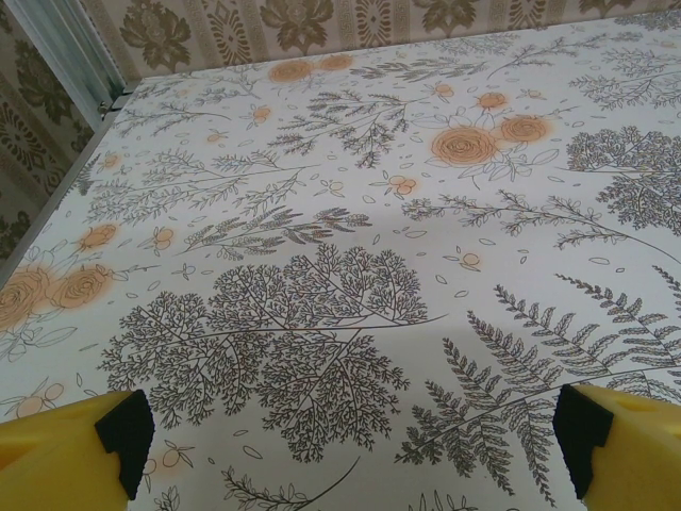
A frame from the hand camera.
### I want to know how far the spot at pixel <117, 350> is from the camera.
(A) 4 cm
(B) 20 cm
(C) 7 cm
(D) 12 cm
B

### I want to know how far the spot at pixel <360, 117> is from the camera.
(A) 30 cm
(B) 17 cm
A

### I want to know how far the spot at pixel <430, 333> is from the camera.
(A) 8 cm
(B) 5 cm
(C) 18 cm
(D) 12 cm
C

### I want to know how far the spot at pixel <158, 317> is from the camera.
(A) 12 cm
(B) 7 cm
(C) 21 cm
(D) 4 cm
C

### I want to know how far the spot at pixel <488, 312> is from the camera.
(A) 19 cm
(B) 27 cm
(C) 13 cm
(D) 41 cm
A

